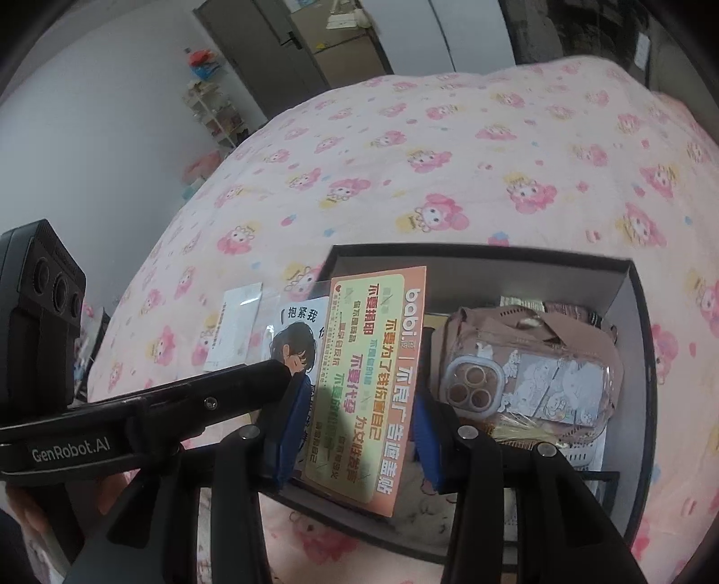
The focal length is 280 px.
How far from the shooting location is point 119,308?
0.706 meters

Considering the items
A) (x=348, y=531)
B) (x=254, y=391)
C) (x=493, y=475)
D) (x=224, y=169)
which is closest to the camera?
(x=493, y=475)

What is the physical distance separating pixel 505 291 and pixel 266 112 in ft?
9.969

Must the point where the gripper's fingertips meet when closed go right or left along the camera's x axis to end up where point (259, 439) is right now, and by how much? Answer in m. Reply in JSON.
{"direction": "left", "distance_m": 0.030}

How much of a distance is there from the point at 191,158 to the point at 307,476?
255.8cm

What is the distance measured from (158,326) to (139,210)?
1.799 m

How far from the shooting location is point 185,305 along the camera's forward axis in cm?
49.9

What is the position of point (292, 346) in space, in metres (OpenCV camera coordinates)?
(-0.034, 0.021, 0.148)

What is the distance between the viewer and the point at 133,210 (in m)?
1.506

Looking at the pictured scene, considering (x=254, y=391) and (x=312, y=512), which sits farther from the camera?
(x=312, y=512)

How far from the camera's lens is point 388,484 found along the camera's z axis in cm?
9.1

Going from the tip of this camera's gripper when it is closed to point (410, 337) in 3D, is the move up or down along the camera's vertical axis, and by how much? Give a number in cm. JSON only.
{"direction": "up", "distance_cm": 2.5}

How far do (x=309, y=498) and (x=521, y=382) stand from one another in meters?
0.189

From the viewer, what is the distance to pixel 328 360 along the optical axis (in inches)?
5.04

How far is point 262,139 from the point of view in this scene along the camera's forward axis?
0.903 meters

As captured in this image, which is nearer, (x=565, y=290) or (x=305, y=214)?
(x=565, y=290)

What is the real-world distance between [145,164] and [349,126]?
190.2 cm

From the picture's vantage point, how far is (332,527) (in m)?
0.138

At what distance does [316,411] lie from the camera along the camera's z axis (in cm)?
12.3

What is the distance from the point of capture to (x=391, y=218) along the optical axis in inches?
15.87

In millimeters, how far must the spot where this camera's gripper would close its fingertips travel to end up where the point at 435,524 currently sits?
123

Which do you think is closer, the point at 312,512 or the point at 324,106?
the point at 312,512

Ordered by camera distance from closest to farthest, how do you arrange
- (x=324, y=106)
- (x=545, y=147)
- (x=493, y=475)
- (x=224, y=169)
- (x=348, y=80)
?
(x=493, y=475) < (x=545, y=147) < (x=324, y=106) < (x=224, y=169) < (x=348, y=80)

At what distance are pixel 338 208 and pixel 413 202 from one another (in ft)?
0.446

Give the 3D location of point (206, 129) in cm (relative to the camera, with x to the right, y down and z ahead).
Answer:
(-132.1, -158.5, 182.0)

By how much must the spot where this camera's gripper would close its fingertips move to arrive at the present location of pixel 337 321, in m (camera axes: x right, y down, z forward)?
(-0.010, -0.030, 0.002)

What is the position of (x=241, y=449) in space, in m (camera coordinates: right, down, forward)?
(-0.032, 0.040, 0.067)
